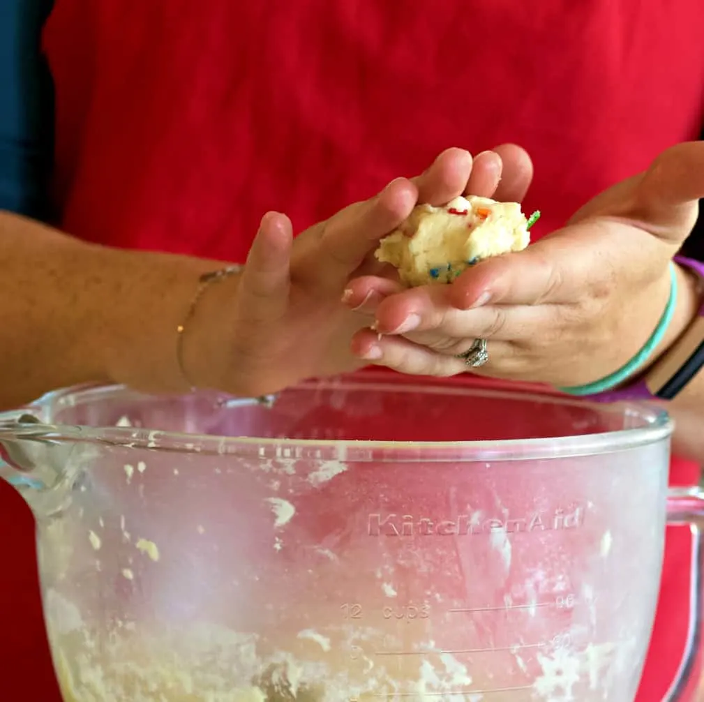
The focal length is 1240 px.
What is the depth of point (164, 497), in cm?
37.3
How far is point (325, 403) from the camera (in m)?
0.505
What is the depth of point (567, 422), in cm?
47.0
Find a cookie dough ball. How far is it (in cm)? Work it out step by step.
Pixel: (453, 238)
Edge pixels: (378, 259), (534, 215)
Size in pixels = √((534 - 378)² + (259 - 215)²) = 162 px
Real size ≈ 5.2 cm
Depth = focal length × real size / size in pixels = 1240 × 5.2 / 162 = 39.8 cm
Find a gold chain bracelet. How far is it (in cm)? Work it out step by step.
Pixel: (192, 308)
Edge pixels: (181, 376), (220, 269)
Size in pixels = √((220 - 181)² + (376 - 269)²) = 114 px
Real size ≈ 4.4 cm
Depth = focal length × real size / size in pixels = 1240 × 4.4 / 114 = 47.9 cm
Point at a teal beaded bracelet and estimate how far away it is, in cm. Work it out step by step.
Pixel: (639, 355)
Edge pixels: (580, 396), (676, 269)
Size in pixels = √((676 - 580)² + (396 - 269)²) = 159 px
Real size ≈ 6.0 cm
Depth = focal length × real size / size in pixels = 1240 × 6.0 / 159 = 46.8 cm
